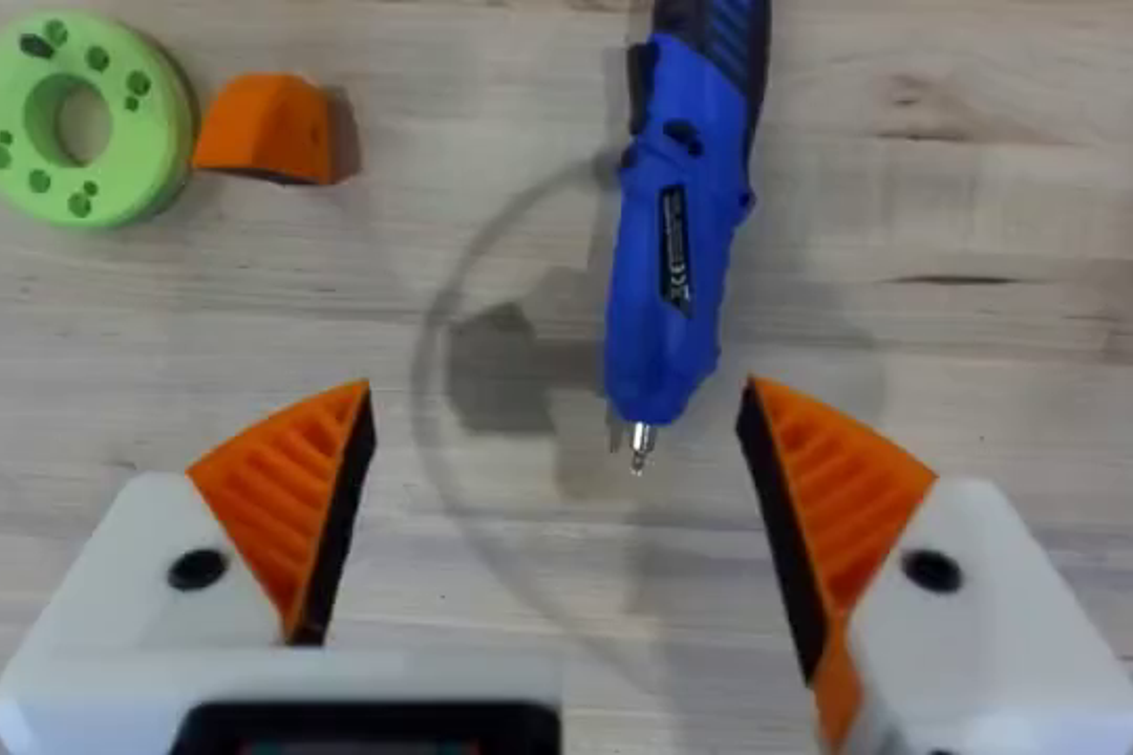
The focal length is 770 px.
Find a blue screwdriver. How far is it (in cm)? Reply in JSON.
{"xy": [697, 66], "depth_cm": 28.9}
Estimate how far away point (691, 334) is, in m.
0.301
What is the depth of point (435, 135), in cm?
33.3
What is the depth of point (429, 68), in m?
0.328
